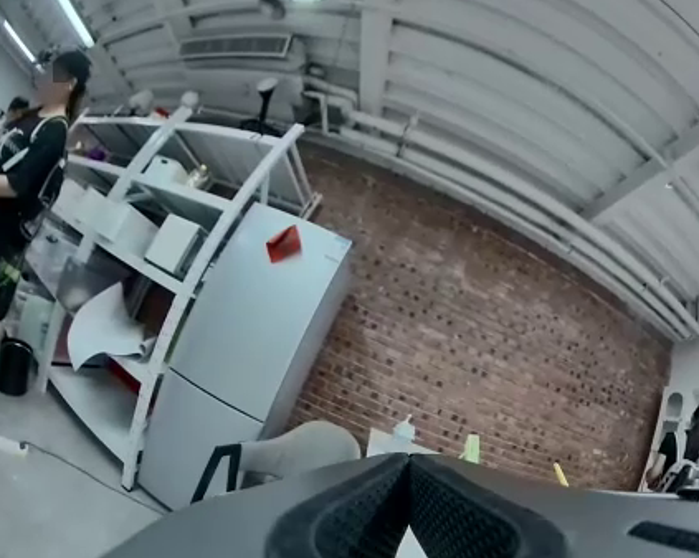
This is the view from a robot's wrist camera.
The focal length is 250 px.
Q: Tell me how far into the scene point (380, 220) sits, measured from the camera.
A: 1.9 m B: 1.3 m
A: A
Q: What's the distance from my viewpoint to point (395, 420)?
A: 0.8 m B: 0.5 m C: 2.3 m D: 1.4 m
A: D
Q: Give me the depth of point (637, 301).
A: 1.4 m B: 2.3 m
A: A
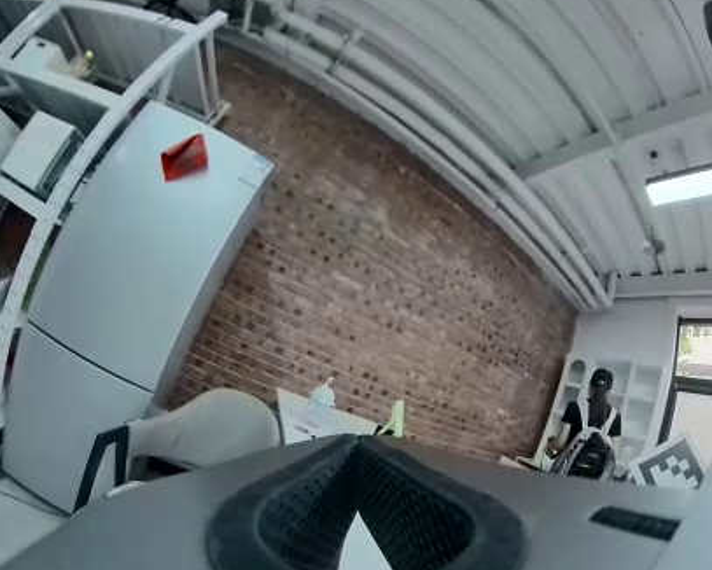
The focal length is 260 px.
Q: Tell me how far into the scene point (487, 250) sits, measured from the camera.
A: 1.0 m B: 2.1 m C: 0.5 m
A: B
Q: What's the distance from my viewpoint to point (450, 217)?
A: 4.1 m B: 1.9 m C: 1.3 m D: 2.8 m
A: B
Q: Give me the depth of point (186, 306).
A: 0.7 m B: 0.4 m
A: A
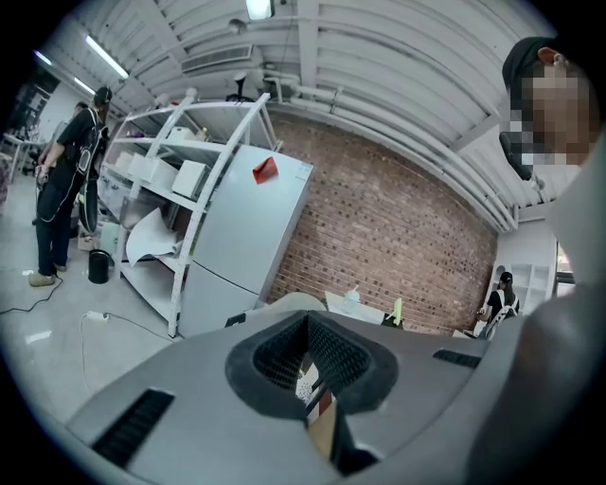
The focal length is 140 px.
Q: Tell me how far into the scene point (352, 146) sits, measured from the camera.
A: 1.5 m B: 3.0 m C: 6.3 m
A: A
Q: What's the distance from my viewpoint to point (287, 269)?
A: 2.8 m B: 11.8 m C: 5.8 m D: 1.4 m
A: D
Q: Give me the depth of point (213, 314).
A: 0.8 m B: 0.2 m C: 0.4 m
A: A
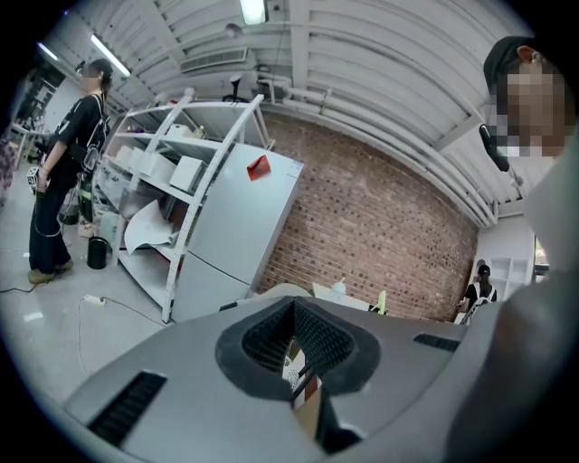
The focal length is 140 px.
Q: Tell me how far into the scene point (295, 158) sits, measured from the camera.
A: 4.8 m B: 1.5 m C: 2.7 m
A: B
Q: What's the distance from my viewpoint to point (375, 165)?
A: 0.8 m B: 0.5 m C: 0.3 m D: 1.5 m
A: D
Q: Give me the depth of point (358, 263).
A: 2.3 m B: 1.4 m
A: B
